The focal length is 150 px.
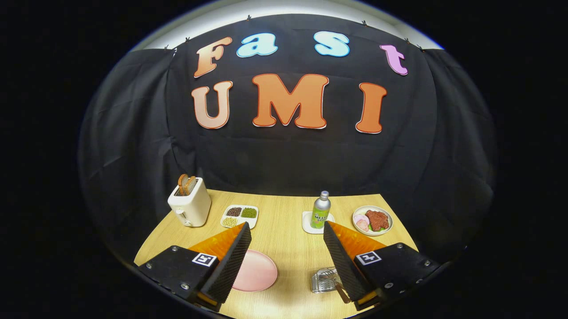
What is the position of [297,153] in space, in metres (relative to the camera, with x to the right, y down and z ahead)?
(0.054, -0.070, 0.697)

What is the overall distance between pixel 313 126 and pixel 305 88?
20.2 cm

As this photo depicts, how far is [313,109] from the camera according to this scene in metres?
0.582

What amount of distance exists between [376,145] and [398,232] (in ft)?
1.605

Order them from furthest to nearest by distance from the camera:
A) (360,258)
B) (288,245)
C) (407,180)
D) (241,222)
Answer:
(407,180)
(241,222)
(288,245)
(360,258)

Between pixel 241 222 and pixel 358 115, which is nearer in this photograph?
pixel 241 222

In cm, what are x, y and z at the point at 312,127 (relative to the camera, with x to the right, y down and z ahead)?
(11.7, -19.5, 62.5)

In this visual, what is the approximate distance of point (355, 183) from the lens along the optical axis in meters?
0.738

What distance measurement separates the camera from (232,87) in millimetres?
569

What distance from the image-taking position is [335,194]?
2.562 feet

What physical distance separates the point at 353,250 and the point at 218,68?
2.857 feet

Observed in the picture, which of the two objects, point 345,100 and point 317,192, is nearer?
point 345,100

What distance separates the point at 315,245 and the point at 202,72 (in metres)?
1.066

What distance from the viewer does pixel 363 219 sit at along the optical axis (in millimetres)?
494

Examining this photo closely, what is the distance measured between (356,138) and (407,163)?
0.402 meters

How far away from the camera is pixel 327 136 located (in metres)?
0.642

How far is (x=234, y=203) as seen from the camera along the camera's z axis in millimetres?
643

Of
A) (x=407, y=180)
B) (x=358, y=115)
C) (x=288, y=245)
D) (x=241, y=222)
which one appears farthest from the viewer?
(x=407, y=180)

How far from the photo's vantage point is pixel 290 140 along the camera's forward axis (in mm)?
673

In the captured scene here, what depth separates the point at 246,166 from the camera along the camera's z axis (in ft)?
2.525

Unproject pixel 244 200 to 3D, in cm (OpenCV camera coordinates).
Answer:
(-20.6, 19.5, 67.2)

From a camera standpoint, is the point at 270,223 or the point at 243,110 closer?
the point at 270,223

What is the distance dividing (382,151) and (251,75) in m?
0.774
